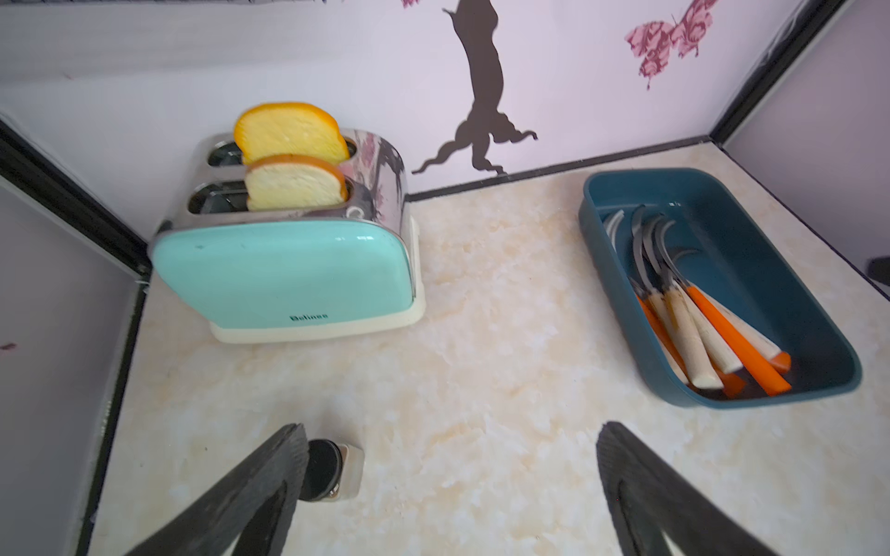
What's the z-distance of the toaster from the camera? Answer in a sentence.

The toaster has a depth from the camera of 30.3 centimetres.

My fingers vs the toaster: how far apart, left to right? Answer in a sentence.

The TCP must translate sideways to align with the toaster, by 13.1 centimetres left.

